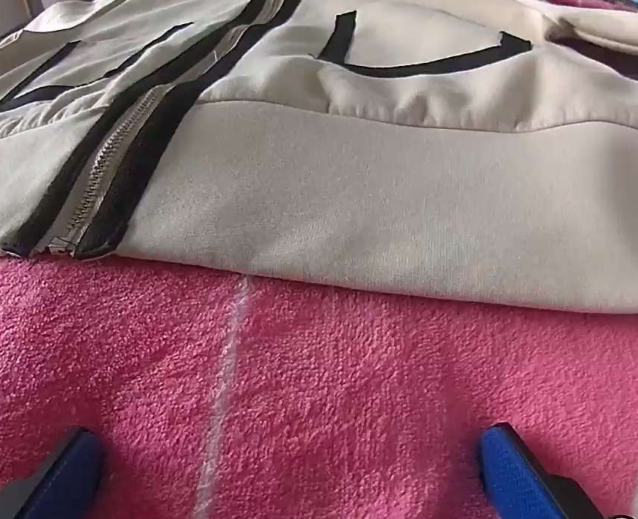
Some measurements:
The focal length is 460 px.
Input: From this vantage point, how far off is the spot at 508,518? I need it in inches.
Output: ~3.0 inches
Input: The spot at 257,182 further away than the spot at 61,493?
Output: yes
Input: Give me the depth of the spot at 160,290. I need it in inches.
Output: ~4.5 inches
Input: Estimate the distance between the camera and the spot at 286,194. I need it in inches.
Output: ~5.1 inches
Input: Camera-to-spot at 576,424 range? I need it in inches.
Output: ~3.7 inches
